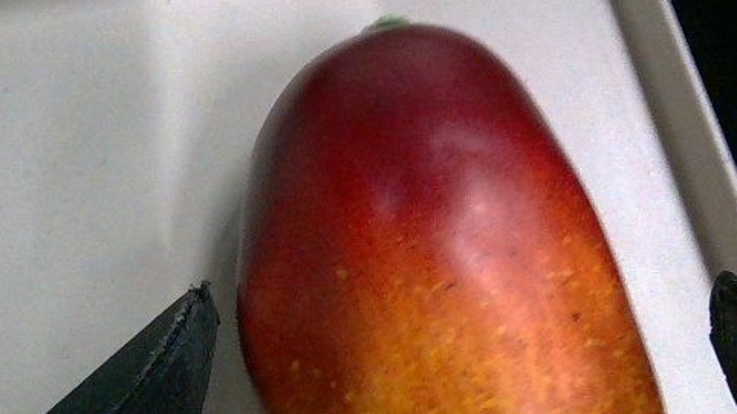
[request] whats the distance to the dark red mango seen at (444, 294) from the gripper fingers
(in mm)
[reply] 21 millimetres.
